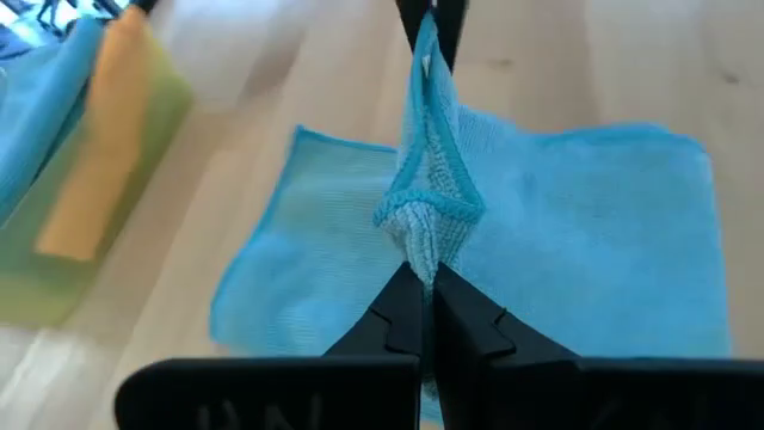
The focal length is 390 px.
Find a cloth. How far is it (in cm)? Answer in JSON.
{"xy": [581, 228], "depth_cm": 18.2}
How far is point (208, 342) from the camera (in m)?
0.23
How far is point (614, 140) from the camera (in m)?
0.20
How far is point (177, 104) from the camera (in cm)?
36.1
